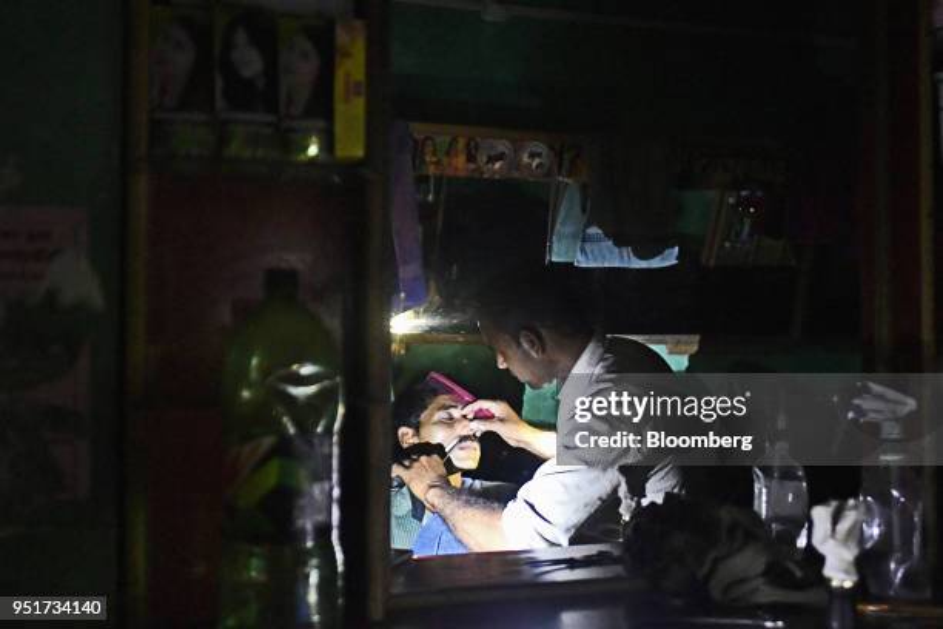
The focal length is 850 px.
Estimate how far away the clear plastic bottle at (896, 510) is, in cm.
147.6
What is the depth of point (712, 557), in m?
1.386
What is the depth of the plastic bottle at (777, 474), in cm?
187.5
